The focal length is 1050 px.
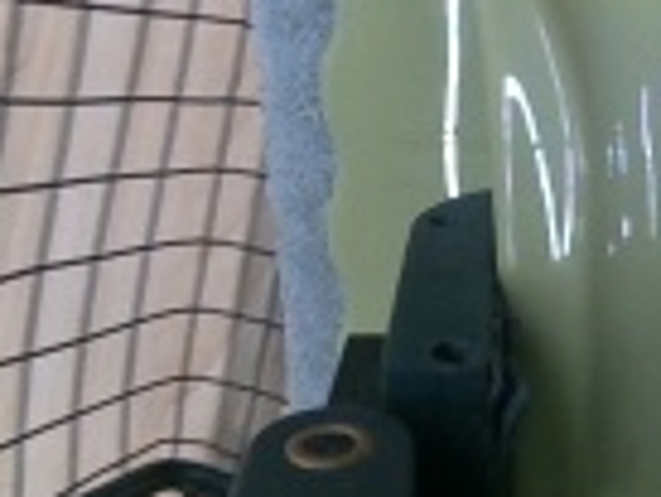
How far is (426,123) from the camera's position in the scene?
10.4 centimetres

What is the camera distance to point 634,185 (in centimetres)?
8.2

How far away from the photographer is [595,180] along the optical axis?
0.272 feet

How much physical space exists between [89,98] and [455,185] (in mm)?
112

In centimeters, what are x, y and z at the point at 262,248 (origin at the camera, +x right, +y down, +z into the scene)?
(-1.1, 0.0, 19.8)

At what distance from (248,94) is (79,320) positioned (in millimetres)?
61

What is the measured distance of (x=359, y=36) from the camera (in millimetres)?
106

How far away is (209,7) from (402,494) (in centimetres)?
14.5

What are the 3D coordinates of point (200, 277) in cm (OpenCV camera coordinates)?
(-2.4, 0.5, 20.6)

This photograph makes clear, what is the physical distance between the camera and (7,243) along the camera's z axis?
0.229m

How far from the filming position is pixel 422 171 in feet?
0.350

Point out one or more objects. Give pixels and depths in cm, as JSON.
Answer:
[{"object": "glossy green handle", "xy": [639, 7], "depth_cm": 8.2}]

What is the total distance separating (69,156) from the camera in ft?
0.717

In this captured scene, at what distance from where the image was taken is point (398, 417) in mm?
77
